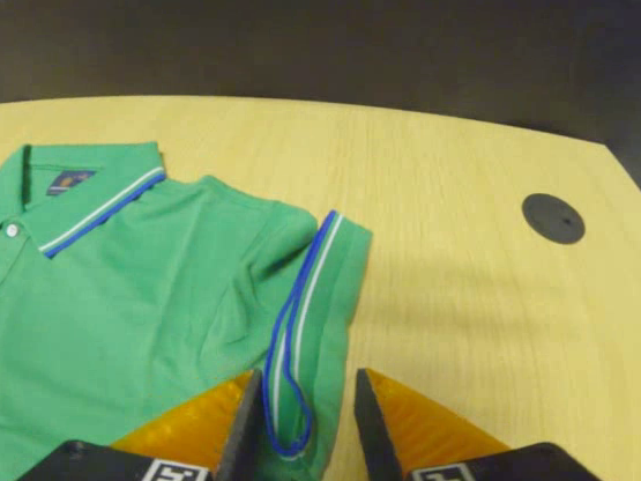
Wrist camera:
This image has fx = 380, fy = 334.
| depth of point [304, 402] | 13.9 cm |
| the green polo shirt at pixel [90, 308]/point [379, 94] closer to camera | The green polo shirt at pixel [90, 308] |
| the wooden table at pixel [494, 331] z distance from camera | 17.8 cm |
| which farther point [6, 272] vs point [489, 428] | Point [6, 272] |
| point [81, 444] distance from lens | 6.7 cm |
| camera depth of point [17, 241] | 18.7 cm |
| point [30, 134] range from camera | 30.1 cm |
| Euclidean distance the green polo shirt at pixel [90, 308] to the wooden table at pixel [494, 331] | 21.6 cm |
